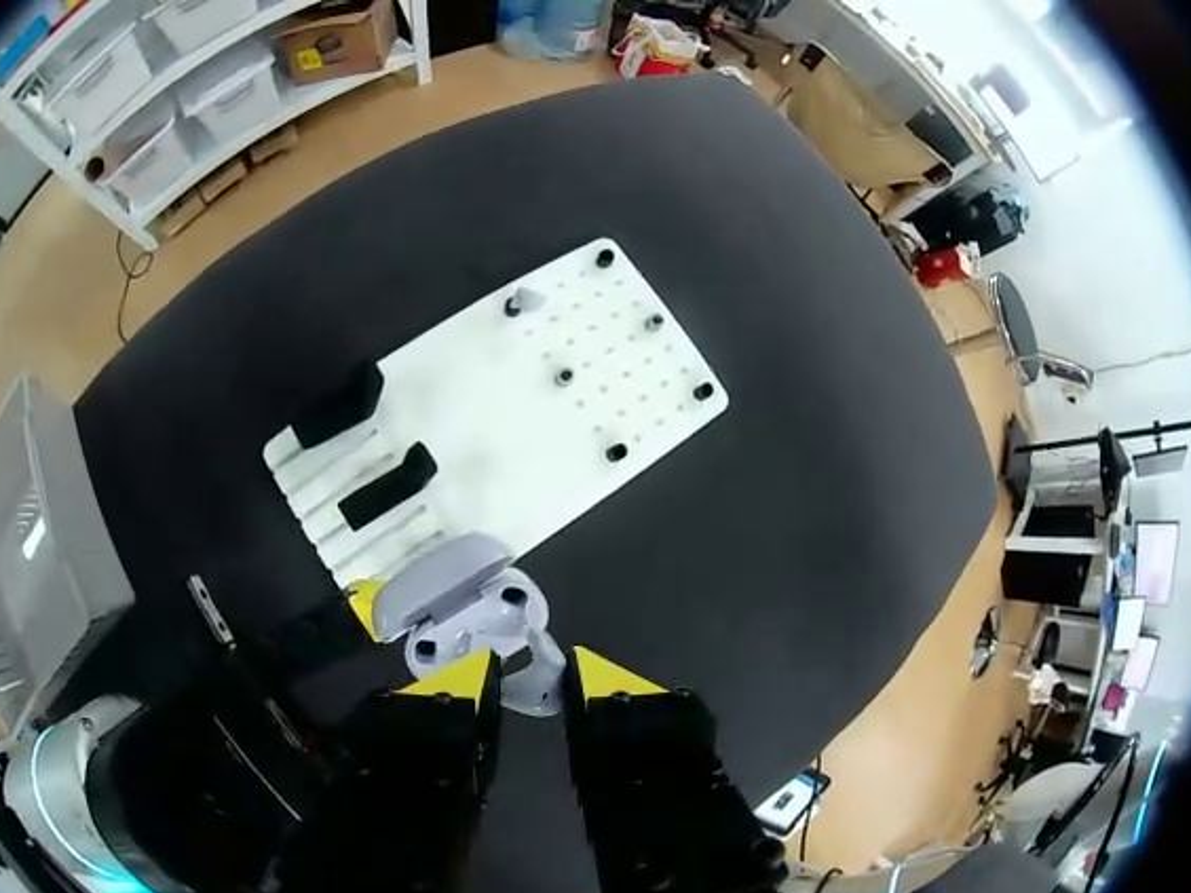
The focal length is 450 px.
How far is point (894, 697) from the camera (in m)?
1.04
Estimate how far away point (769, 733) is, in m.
0.31
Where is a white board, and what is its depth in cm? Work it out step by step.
Position in the image: (516, 433)
Edge pixels: (427, 332), (560, 528)
Apparent span = sqrt((560 - 427)**2 + (528 - 332)**2) = 237 px
Actual span ~ 15.8 cm
Distance from the camera = focal length * actual span / apparent span = 450 * 15.8 / 237 = 30.0 cm
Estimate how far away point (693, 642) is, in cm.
30.3
